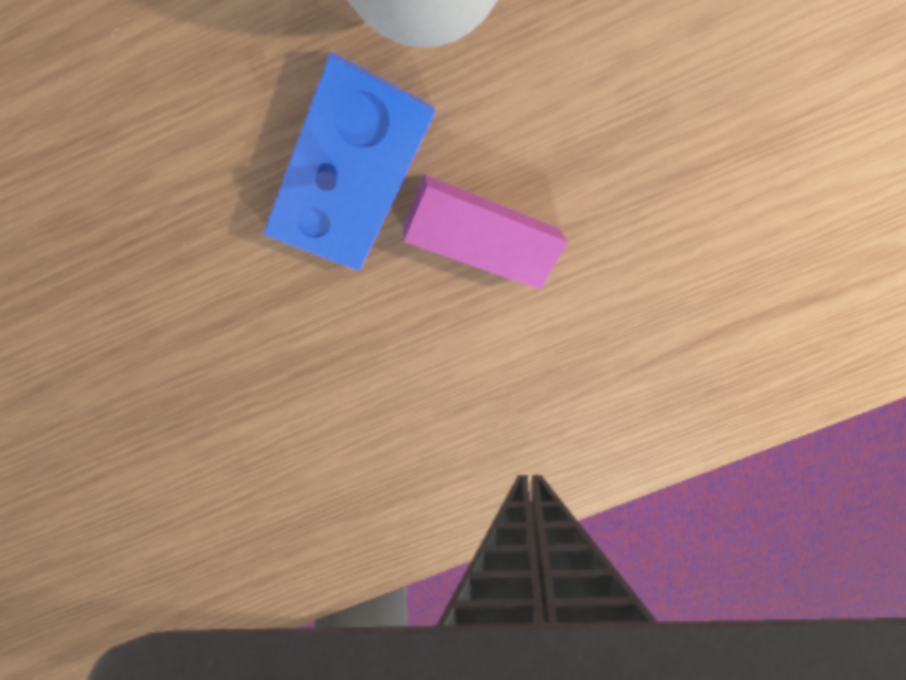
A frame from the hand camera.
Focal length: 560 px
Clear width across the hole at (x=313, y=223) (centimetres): 1.6
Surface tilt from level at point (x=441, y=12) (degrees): 36
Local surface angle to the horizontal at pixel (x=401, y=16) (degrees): 43
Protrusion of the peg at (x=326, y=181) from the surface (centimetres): 1.2
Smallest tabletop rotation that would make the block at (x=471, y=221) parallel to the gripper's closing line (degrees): 27
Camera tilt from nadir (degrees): 36
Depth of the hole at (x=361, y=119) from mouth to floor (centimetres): 0.3
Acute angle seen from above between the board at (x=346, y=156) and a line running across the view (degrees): 63
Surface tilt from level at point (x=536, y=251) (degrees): 0
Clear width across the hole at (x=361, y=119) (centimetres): 2.6
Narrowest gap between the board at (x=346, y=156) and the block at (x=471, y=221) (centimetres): 1.1
